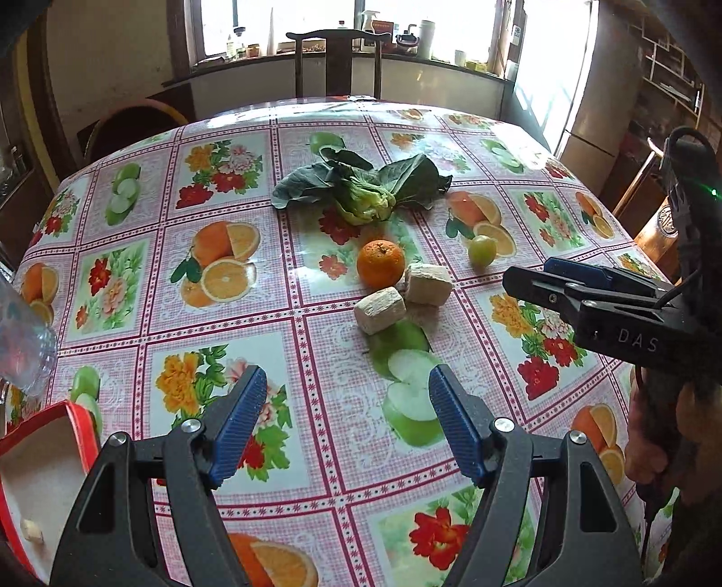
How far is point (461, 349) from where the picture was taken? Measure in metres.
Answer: ~0.176 m
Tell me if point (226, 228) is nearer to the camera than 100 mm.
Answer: no
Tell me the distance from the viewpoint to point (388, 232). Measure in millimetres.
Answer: ~237 mm
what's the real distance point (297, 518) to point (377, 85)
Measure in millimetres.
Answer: ~1442 mm
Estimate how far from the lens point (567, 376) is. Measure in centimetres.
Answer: ~16.0 cm
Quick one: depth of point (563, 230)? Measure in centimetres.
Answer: ~26.1 cm
